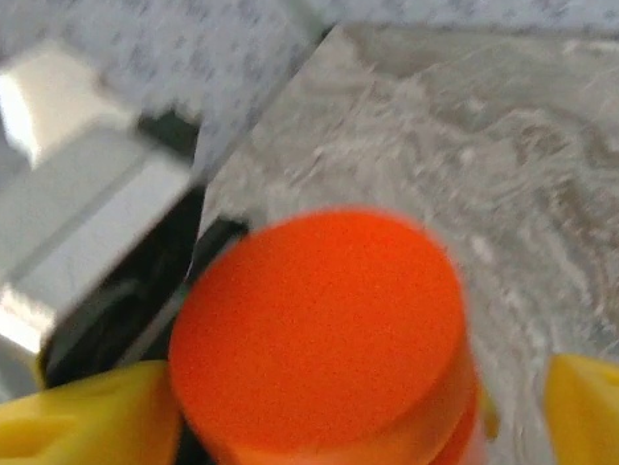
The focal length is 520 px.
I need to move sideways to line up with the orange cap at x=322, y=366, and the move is 0.006 m left.
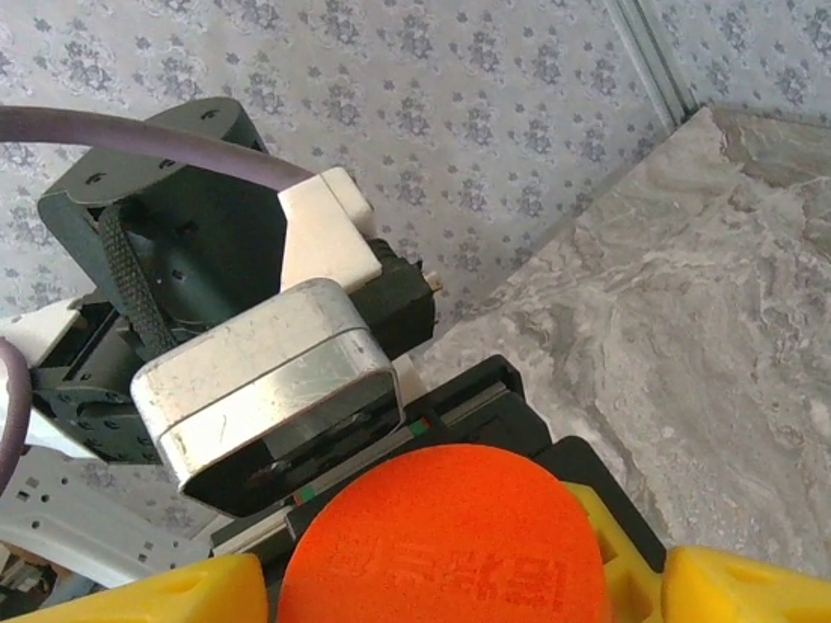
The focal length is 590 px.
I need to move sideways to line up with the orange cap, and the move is 0.003 m left.
